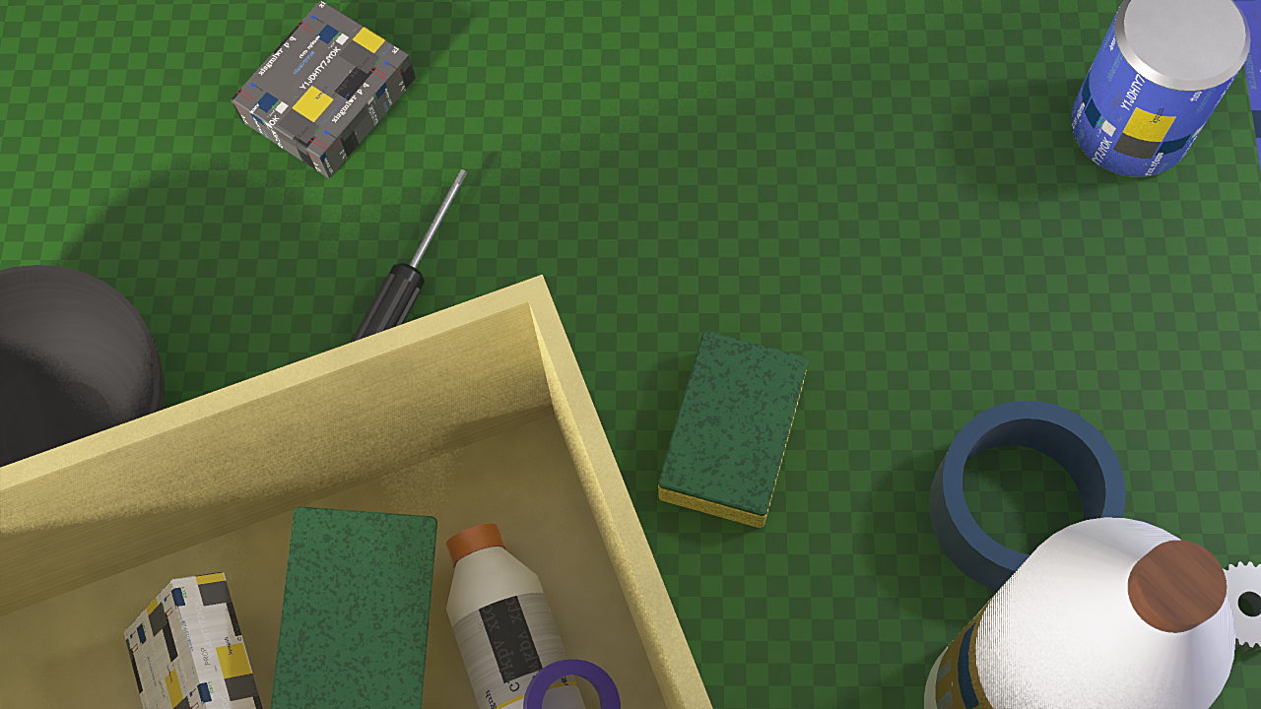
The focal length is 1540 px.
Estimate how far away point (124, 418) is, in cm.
89.6
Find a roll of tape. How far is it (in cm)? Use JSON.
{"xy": [1036, 434], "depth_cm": 85.8}
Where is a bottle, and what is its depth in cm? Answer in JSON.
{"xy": [503, 623], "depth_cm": 79.7}
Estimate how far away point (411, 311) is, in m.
0.92
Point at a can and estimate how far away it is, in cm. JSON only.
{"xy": [1158, 82], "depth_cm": 84.1}
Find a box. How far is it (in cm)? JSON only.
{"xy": [324, 88], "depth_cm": 94.4}
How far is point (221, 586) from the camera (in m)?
0.80
